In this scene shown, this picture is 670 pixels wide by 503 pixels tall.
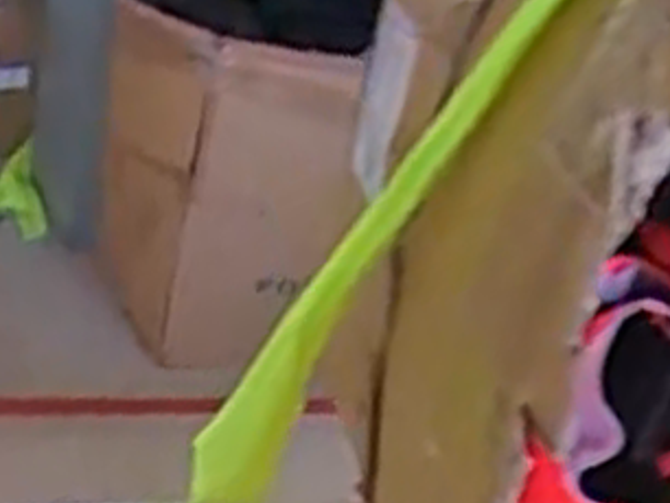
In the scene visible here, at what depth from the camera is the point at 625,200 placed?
53.8cm

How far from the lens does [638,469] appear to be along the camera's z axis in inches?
23.67

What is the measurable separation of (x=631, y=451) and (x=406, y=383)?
17.6cm

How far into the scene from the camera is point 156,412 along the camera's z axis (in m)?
2.48

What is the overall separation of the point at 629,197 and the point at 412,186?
188 mm

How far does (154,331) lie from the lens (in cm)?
277.6

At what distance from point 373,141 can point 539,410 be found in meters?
0.35

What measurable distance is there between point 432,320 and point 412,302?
0.084ft

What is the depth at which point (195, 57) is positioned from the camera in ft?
8.26

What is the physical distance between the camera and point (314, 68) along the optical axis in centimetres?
258.0

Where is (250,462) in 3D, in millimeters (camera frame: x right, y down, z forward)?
(-47, 119, 888)

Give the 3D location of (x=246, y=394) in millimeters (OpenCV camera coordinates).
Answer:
(-48, 77, 850)

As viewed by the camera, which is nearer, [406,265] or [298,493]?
[406,265]

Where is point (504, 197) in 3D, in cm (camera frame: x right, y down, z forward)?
(7.0, -2.2, 66.6)

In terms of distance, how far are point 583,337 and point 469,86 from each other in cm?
15.2

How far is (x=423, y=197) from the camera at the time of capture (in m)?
0.72

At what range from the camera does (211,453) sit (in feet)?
2.88

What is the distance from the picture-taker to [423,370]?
0.72 meters
